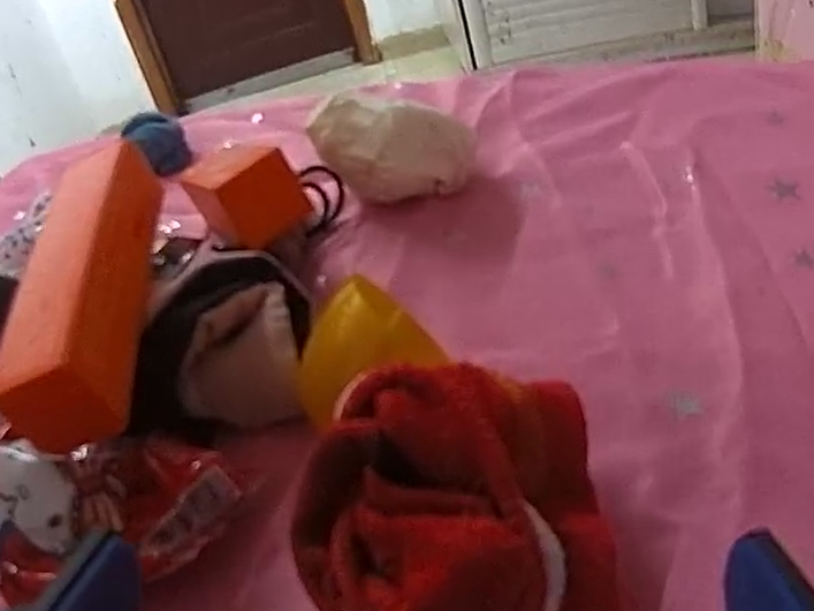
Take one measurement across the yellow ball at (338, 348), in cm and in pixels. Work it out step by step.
True span ≈ 2.9 cm
Endpoints: (297, 370), (410, 312)
Span in the image = sqrt((410 - 297)^2 + (370 - 312)^2) = 127 px
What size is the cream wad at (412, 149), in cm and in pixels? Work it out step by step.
True span ≈ 5.6 cm
Endpoints: (316, 149), (476, 149)
Span in the image = 476 - 316 = 160 px
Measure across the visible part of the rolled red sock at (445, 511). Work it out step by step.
True span ≈ 5.7 cm
Endpoints: (291, 542), (594, 483)
Span in the image = sqrt((594 - 291)^2 + (542 - 483)^2) = 309 px
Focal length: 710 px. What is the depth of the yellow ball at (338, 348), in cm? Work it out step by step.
Depth = focal length * true span / span in the image = 710 * 2.9 / 127 = 16.2 cm
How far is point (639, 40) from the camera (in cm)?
203.4
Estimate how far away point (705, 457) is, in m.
0.149
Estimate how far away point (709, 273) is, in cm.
19.2
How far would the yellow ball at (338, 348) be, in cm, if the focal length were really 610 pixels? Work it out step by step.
Depth = focal length * true span / span in the image = 610 * 2.9 / 127 = 13.9 cm
